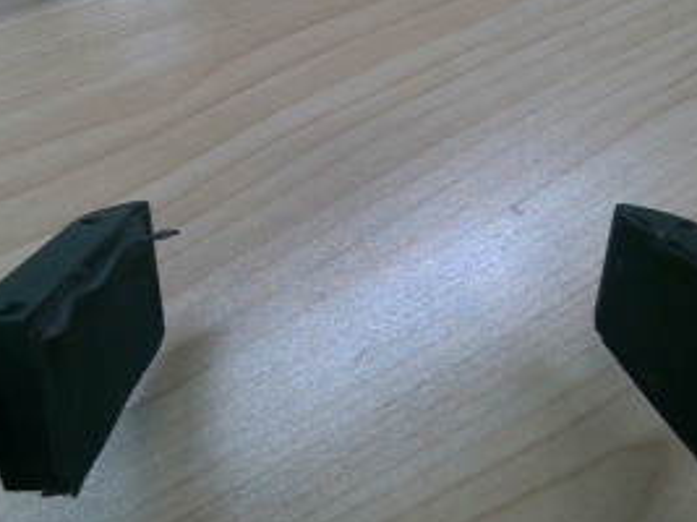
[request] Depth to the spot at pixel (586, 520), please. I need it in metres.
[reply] ~0.101 metres
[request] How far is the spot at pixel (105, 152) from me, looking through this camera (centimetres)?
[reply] ~13.4 centimetres
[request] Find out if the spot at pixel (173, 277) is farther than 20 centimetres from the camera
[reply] no
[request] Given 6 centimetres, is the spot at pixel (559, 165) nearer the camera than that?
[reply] no
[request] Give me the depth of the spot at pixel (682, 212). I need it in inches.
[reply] ~5.2 inches
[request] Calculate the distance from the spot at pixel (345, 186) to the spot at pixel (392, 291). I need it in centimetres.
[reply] ~2.8 centimetres
